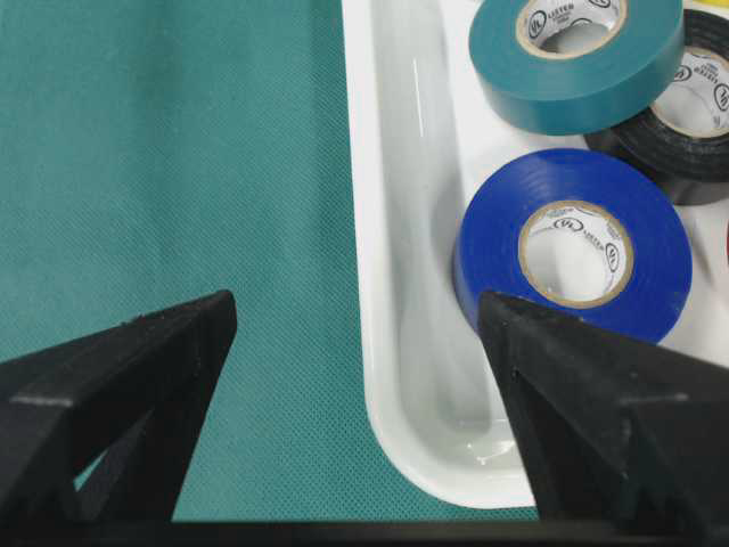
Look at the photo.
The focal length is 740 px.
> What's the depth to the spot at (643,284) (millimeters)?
Looks like 231 mm.
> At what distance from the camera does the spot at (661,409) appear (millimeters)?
Around 85 mm.
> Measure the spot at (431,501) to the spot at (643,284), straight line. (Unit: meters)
My estimate is 0.095 m.
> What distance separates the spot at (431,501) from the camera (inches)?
Depth: 9.0 in.
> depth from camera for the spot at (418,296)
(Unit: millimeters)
That's 243 mm.
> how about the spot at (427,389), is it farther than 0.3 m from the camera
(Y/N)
N.
